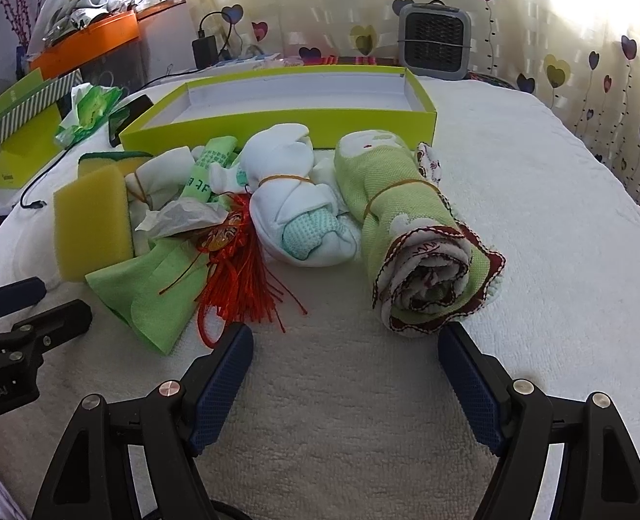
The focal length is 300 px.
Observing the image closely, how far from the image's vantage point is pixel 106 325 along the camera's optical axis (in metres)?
0.129

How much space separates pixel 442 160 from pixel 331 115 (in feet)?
0.297

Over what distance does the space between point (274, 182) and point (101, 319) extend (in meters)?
0.122

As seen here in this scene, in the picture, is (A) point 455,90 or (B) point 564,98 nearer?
(A) point 455,90

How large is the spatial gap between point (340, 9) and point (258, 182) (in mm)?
544

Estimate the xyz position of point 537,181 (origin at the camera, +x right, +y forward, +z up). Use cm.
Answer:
(17.2, 18.5, 6.1)

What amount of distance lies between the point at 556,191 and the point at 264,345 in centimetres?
23.5

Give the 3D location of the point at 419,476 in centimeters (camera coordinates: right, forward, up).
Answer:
(3.3, 8.0, -7.6)

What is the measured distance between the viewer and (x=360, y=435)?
3.66 inches

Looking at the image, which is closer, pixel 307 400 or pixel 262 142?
pixel 307 400

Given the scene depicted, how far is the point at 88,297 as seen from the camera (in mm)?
141

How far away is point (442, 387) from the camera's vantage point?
101 mm

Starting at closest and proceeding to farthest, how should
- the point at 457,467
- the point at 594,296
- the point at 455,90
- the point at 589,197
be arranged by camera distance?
the point at 457,467, the point at 594,296, the point at 589,197, the point at 455,90

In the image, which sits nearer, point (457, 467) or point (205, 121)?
point (457, 467)

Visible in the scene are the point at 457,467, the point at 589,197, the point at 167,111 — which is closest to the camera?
the point at 457,467

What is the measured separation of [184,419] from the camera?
0.065 metres

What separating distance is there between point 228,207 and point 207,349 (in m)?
0.067

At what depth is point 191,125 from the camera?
205mm

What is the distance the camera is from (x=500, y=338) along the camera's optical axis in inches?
4.36

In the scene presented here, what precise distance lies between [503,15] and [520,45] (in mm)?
74

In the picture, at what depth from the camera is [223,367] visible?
87 millimetres

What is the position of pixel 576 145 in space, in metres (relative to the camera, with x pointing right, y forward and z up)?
(0.302, 0.237, 0.134)

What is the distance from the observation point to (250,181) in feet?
0.462
